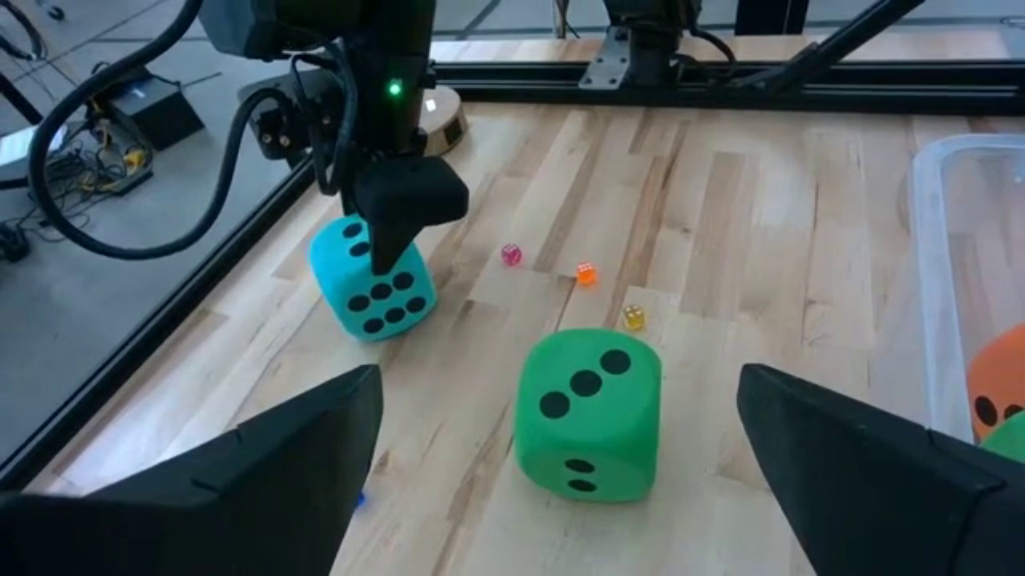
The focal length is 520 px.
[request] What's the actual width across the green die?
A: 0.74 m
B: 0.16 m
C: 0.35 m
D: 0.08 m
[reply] D
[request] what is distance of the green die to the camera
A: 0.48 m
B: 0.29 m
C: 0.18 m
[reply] B
